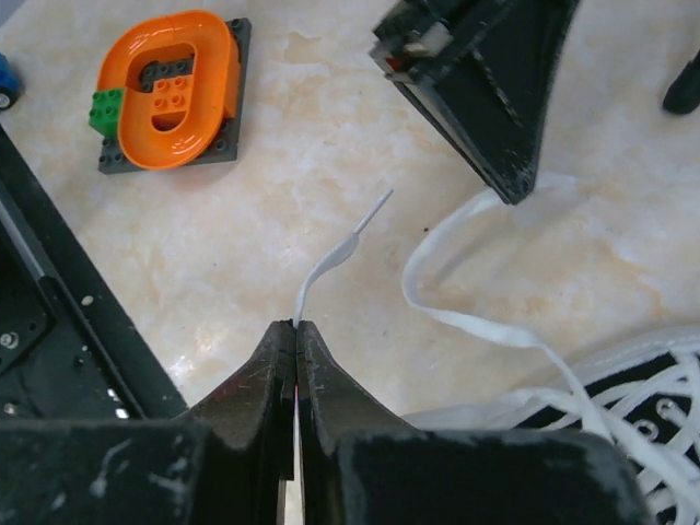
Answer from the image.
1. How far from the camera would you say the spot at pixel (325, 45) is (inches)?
Roughly 14.6 inches.
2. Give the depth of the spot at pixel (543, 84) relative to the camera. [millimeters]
Somewhere near 206 millimeters.
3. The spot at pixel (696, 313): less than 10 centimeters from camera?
No.
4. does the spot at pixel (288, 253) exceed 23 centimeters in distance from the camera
Yes.
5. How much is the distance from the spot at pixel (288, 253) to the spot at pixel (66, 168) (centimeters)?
They're about 24.0 centimeters apart.
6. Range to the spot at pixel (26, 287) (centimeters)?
It's 36.8 centimeters away.
